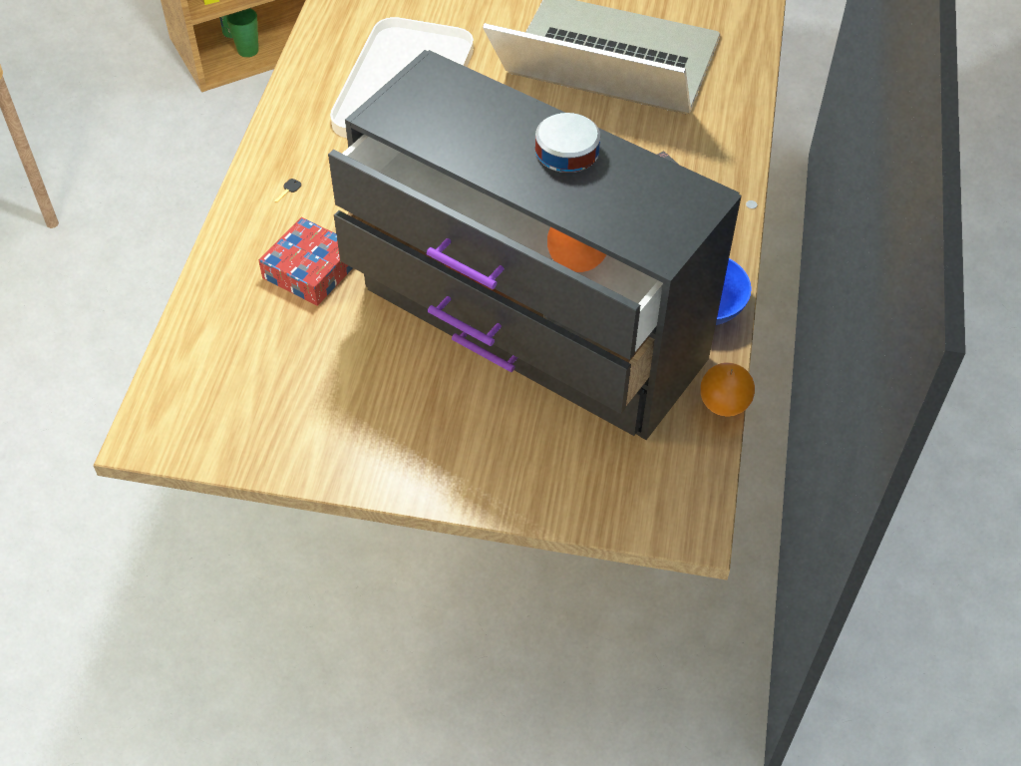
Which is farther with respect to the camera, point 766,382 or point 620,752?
point 766,382

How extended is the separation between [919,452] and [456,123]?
75.2cm

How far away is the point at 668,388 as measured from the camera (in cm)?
184.9

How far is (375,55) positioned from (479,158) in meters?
0.743

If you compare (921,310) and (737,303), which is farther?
(737,303)

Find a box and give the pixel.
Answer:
[305,261]

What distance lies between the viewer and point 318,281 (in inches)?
78.84

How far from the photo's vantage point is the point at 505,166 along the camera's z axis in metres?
1.732

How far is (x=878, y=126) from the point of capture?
204.7cm

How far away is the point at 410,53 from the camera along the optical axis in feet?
7.857

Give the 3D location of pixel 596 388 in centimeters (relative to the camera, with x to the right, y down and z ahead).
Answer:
(11.5, 0.7, 175.1)

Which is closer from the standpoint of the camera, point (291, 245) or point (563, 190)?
point (563, 190)

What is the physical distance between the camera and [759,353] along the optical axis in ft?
9.232

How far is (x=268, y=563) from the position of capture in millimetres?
2499

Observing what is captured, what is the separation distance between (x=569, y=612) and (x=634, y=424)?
27.45 inches

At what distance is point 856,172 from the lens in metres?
2.227

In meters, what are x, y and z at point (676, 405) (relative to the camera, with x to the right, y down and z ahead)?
(0.242, 0.033, 1.919)

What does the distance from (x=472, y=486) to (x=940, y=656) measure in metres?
1.063
